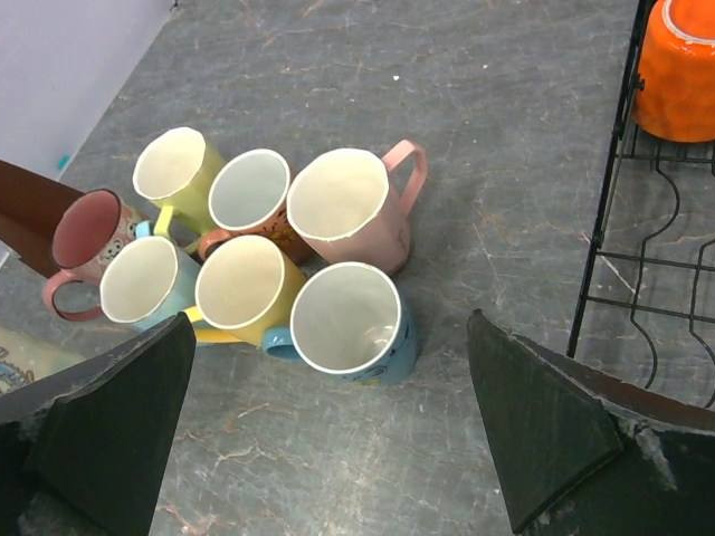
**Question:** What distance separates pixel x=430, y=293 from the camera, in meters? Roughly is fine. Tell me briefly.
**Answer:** In camera coordinates, pixel x=430, y=293 has a depth of 0.43 meters.

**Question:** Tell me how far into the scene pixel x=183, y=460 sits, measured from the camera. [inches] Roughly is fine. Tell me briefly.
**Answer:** Measured from the camera, pixel x=183, y=460 is 17 inches away.

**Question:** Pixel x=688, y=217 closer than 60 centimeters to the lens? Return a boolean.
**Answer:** True

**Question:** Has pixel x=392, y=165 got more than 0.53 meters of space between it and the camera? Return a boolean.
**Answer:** False

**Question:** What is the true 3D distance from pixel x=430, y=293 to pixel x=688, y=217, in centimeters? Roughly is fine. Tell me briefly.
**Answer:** Measured point to point, pixel x=430, y=293 and pixel x=688, y=217 are 21 centimeters apart.

